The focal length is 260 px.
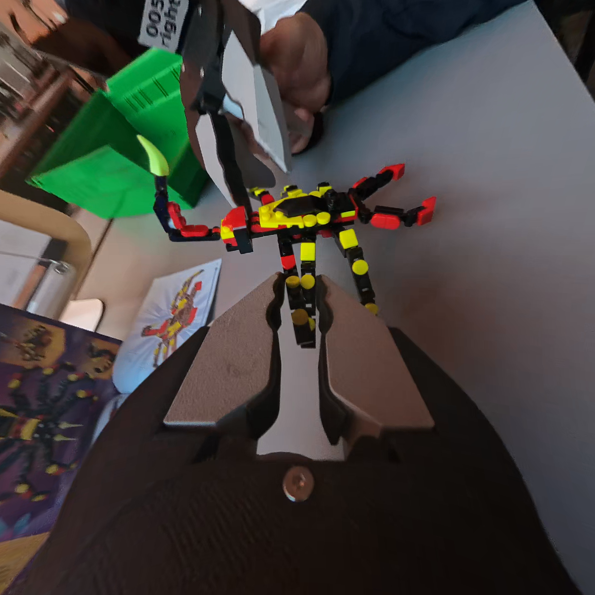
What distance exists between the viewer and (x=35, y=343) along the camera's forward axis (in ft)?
0.667

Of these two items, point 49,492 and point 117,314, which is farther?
point 117,314

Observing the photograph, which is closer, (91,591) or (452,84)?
(91,591)

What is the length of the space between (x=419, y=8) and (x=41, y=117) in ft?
6.649

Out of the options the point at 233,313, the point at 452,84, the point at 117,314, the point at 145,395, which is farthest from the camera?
the point at 117,314

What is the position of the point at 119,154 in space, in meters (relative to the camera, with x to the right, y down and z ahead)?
(-0.176, -0.140, 0.264)

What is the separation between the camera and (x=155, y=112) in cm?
46.1

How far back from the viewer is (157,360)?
0.234 meters

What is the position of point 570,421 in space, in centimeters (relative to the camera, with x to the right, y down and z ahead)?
(11.6, 5.3, 10.8)

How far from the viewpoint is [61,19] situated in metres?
4.107

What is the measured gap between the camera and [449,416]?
65 millimetres

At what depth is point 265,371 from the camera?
0.254ft

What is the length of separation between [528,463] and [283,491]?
12.3 centimetres

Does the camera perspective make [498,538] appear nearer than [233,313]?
Yes

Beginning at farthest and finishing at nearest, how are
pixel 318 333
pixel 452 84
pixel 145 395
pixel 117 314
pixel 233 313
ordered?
pixel 117 314 → pixel 452 84 → pixel 318 333 → pixel 233 313 → pixel 145 395

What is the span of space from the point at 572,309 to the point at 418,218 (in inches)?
3.42

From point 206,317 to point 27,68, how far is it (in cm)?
732.9

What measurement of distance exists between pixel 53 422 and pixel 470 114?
1.317 feet

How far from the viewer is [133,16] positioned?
182 millimetres

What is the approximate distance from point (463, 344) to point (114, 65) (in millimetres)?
902

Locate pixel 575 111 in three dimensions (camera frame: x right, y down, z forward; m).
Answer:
(0.174, -0.116, 0.163)

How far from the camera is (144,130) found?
1.668ft

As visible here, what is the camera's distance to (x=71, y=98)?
1.591m
